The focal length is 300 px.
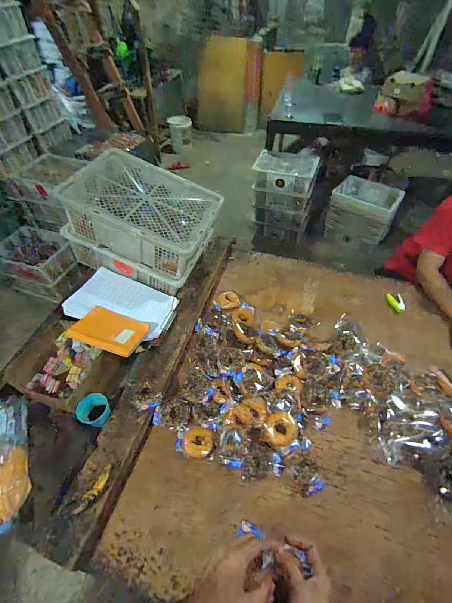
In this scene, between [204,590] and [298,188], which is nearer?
[204,590]

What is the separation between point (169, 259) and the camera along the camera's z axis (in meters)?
1.012

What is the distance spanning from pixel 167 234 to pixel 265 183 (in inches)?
70.85

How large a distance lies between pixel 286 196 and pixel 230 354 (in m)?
1.908

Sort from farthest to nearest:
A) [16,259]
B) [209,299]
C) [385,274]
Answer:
1. [16,259]
2. [385,274]
3. [209,299]

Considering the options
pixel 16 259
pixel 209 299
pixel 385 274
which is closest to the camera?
pixel 209 299

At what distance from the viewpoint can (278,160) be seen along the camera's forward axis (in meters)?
2.624

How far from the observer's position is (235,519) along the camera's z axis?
736 mm

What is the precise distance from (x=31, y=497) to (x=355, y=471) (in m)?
0.850

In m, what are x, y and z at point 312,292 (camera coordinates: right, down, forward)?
(0.368, -0.039, 1.257)

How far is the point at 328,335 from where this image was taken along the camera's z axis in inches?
40.35

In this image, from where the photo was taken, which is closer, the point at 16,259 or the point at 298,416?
the point at 298,416

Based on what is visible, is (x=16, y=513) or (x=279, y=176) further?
(x=279, y=176)

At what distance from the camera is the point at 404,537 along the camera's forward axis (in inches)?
28.76

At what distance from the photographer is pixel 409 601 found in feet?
2.198

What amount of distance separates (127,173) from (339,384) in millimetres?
1038

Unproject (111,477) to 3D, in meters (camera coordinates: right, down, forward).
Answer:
(-0.303, 0.463, 0.781)

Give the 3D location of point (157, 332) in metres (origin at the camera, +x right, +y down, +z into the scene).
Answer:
(-0.233, 0.107, 1.016)

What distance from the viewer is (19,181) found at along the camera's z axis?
2.215 metres

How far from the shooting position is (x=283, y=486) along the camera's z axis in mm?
774

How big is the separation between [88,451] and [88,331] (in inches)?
14.76

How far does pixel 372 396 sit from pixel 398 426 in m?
0.103

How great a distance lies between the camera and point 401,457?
81.7 centimetres
